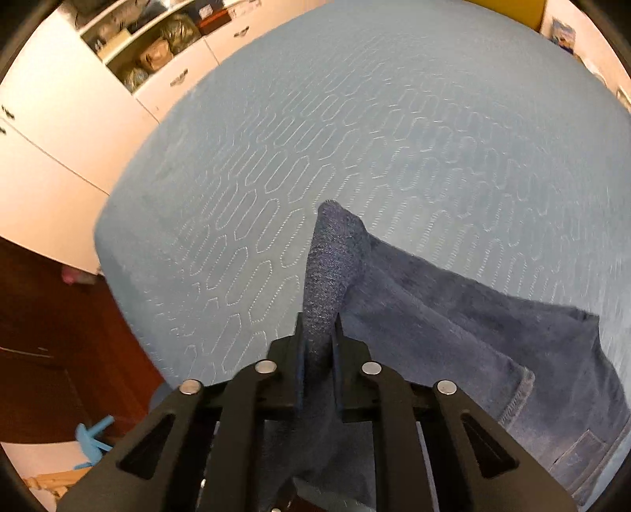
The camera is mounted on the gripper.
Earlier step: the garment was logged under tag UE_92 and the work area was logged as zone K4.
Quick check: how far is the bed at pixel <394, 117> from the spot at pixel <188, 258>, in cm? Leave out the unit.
32.2
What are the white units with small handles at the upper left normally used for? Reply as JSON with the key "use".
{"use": "storing household items"}
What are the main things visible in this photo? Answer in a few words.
Gripper, dark blue garment, blue-grey patterned padded surface, white cabinets, wooden floor
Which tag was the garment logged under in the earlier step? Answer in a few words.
UE_92
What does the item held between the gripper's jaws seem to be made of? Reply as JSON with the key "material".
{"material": "fabric, possibly denim"}
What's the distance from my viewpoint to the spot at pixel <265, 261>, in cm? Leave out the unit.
25.0
